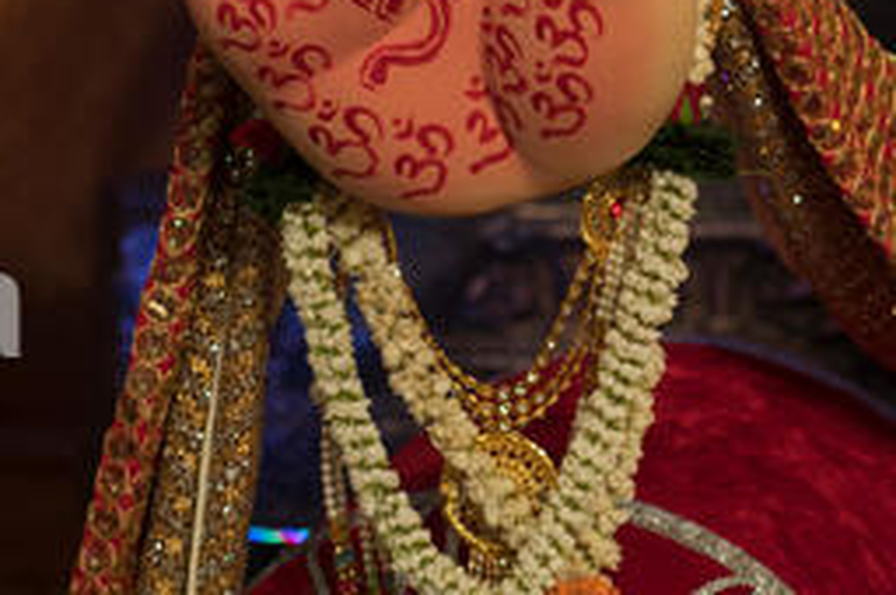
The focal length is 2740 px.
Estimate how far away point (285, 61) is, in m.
1.15
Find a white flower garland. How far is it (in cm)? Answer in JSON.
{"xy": [453, 428], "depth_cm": 125.1}
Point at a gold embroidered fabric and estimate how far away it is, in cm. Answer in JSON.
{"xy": [211, 449], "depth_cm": 127.4}
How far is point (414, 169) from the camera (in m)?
1.17
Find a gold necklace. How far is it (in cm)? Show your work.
Location: (537, 379)
Opposite edges: (470, 565), (614, 176)
Apparent size = √((614 − 470)² + (565 − 176)²) = 415 px
Actual size ≈ 19.3 cm
Depth = focal length × actual size ÷ apparent size = 2740 × 19.3 ÷ 415 = 127.4 cm
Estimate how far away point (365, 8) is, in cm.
115.1
